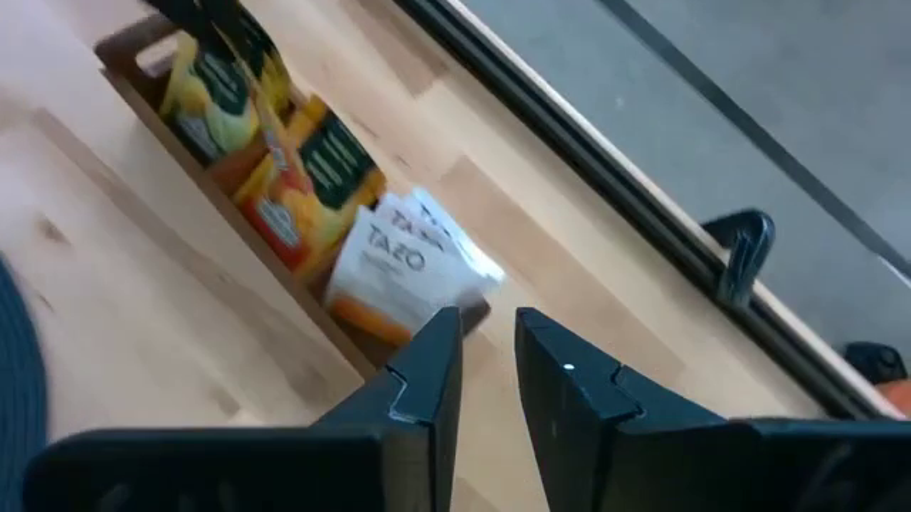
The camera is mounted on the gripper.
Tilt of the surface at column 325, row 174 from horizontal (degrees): 30
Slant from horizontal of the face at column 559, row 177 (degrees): 0
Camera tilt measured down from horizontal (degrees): 73
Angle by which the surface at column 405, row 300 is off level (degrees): 55
